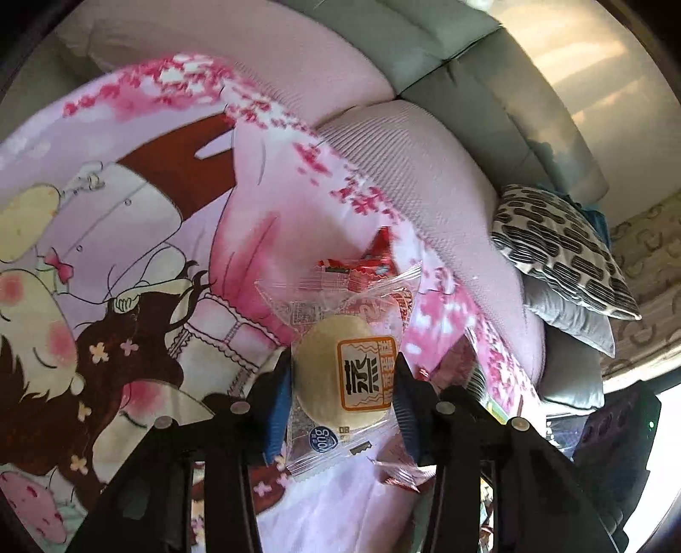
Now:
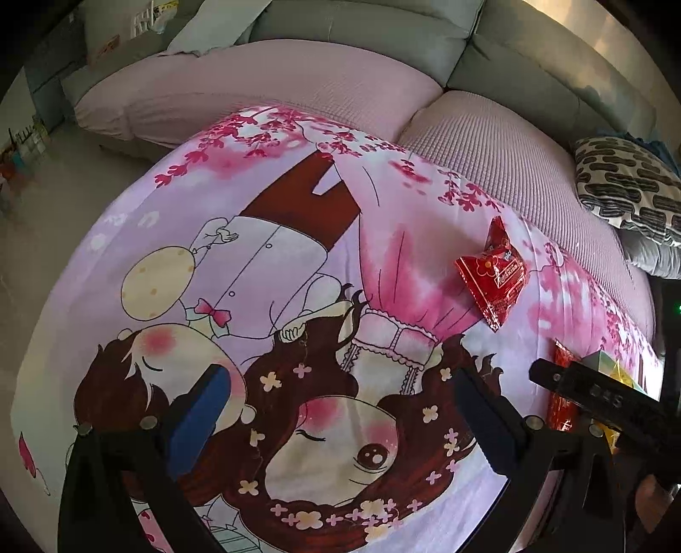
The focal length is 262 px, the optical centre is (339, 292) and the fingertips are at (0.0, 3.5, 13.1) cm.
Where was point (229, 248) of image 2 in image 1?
[92, 197]
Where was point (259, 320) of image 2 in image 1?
[97, 283]
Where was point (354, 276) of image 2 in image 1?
[202, 254]
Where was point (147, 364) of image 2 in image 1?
[1, 312]
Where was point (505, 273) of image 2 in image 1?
[373, 287]
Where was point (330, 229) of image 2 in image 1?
[194, 198]
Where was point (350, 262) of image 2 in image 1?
[202, 238]
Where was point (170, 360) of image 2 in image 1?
[17, 310]
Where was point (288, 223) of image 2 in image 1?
[156, 182]
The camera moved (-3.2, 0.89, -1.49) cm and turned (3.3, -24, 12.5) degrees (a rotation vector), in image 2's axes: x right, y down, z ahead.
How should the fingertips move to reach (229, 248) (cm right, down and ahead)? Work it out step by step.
Match in image 1: (92, 197)
Lens distortion: too large to triangulate
Estimated depth ≈ 17.9 cm
Right of the camera ≈ -8.1 cm
Down from the camera ≈ -3.2 cm
From the fingertips = (right, down, depth) - fingertips = (-8.1, -3.2, 17.9) - (0.0, 3.5, 13.1) = (-8.1, -6.7, 4.8) cm
Between the fingers? no
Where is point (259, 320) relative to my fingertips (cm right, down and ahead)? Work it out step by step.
Match in image 1: (97, 283)
Lens distortion: too large to triangulate
Estimated depth ≈ 16.5 cm
Right of the camera ≈ -5.2 cm
Down from the camera ≈ 1.8 cm
From the fingertips = (right, down, depth) - fingertips = (-5.2, 1.8, 16.5) - (0.0, 3.5, 13.1) = (-5.2, -1.7, 3.4) cm
Between the fingers? no
